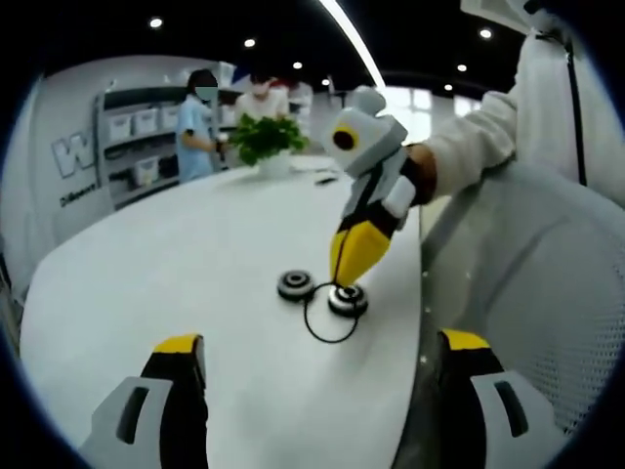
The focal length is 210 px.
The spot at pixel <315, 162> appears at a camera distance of 1330 mm.
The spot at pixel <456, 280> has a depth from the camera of 235 mm.
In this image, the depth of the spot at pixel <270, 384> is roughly 132 mm.
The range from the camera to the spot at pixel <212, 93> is 1727 mm.
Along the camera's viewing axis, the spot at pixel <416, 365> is 142 mm out.
